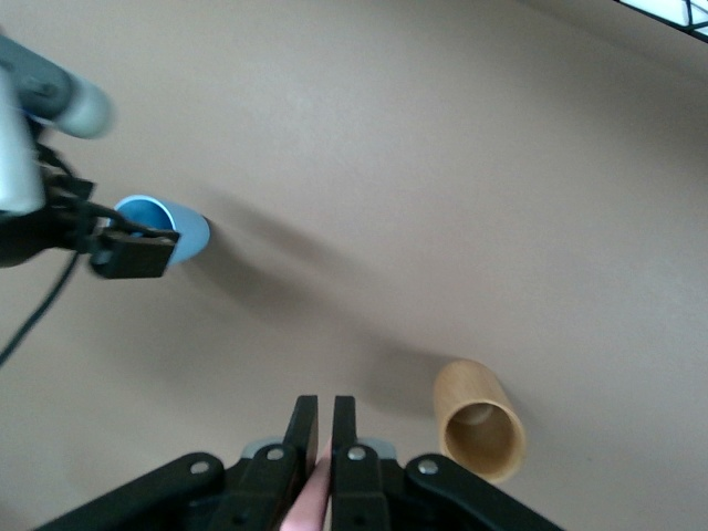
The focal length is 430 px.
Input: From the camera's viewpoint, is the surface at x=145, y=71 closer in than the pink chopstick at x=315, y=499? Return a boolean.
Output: false
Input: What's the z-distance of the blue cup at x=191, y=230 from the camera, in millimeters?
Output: 484 millimeters, roughly.
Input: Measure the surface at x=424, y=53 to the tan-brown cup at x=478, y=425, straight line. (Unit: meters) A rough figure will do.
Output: Roughly 0.43 meters in a straight line.
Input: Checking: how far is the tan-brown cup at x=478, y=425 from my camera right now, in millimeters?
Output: I'd estimate 496 millimeters.
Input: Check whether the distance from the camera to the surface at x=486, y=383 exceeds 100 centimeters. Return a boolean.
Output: false
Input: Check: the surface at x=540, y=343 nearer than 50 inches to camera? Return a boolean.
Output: true
